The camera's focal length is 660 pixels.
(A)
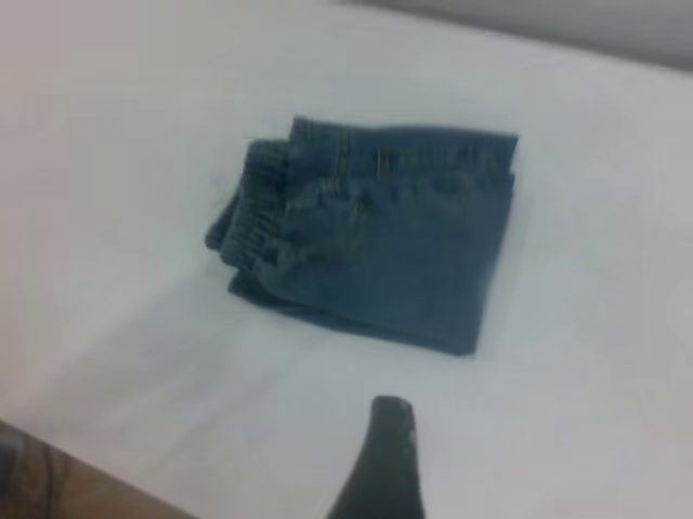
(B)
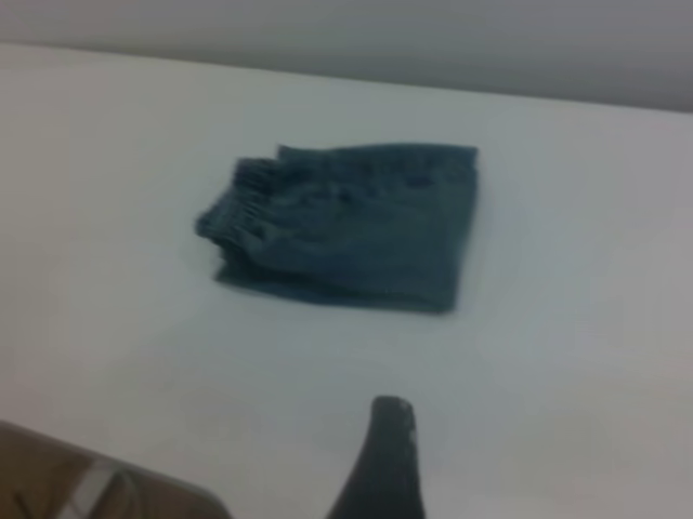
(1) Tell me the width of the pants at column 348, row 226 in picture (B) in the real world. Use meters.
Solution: 0.270 metres
